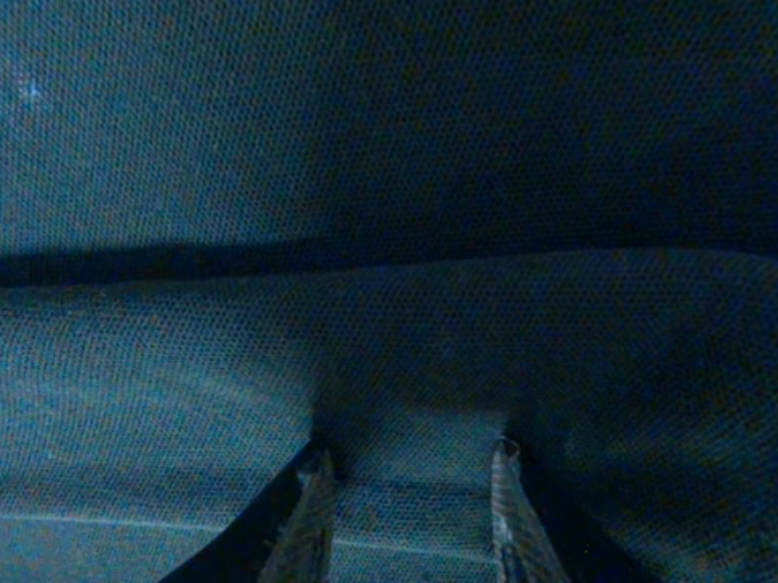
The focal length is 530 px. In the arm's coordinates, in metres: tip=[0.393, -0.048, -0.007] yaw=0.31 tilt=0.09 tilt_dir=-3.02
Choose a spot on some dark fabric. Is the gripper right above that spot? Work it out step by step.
Dark fabric: at (410, 227)
Where the gripper would land: (410, 481)
Gap right in the image: about -0.001 m
Gap up in the image: about 0.044 m
Image right, in the arm's axes = (cos(yaw), sin(yaw)) = (cos(0.31), sin(0.31)) = (0.952, 0.305)
Image up, in the arm's axes = (-sin(yaw), cos(yaw)) = (-0.305, 0.952)
Move = gap right * image right + gap up * image up = -0.001 * (0.952, 0.305) + 0.044 * (-0.305, 0.952) = (-0.014, 0.042) m
Target = tip + move = (0.393, -0.048) + (-0.014, 0.042) = (0.379, -0.006) m
Distance to move = sqrt((-0.014)^2 + 0.042^2) = 0.044 m
Lined up (within 0.02 m)? 0.044 >= 0.02, so no
